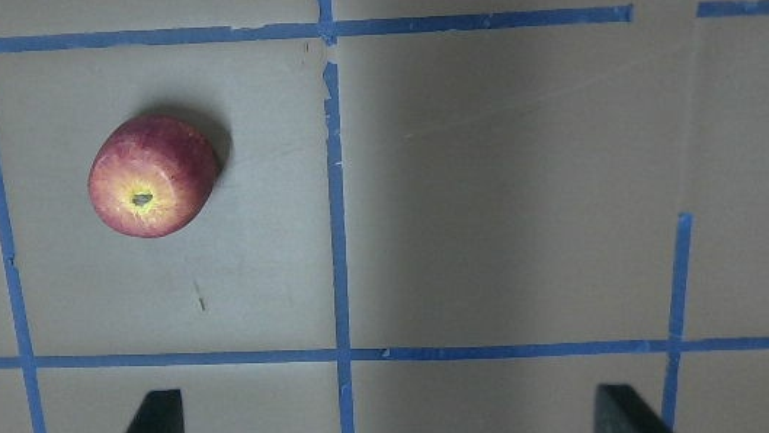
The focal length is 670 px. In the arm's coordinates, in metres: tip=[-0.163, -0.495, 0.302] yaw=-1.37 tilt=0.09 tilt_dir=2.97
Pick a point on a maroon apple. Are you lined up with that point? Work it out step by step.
Maroon apple: pixel (156, 167)
Where the gripper would land: (368, 154)
Offset right in the picture: about -0.127 m
Offset up in the picture: about 0.007 m
Picture right, in the arm's axes = (cos(yaw), sin(yaw)) = (cos(-1.37), sin(-1.37)) = (0.199, -0.980)
Picture up, in the arm's axes = (-sin(yaw), cos(yaw)) = (0.980, 0.199)
Move = offset right * picture right + offset up * picture up = -0.127 * (0.199, -0.980) + 0.007 * (0.980, 0.199) = (-0.018, 0.126) m
New position = tip + move = (-0.163, -0.495) + (-0.018, 0.126) = (-0.181, -0.369) m
Distance to move = sqrt((-0.018)^2 + 0.126^2) = 0.127 m
Lined up (within 0.02 m)? 0.127 >= 0.02, so no
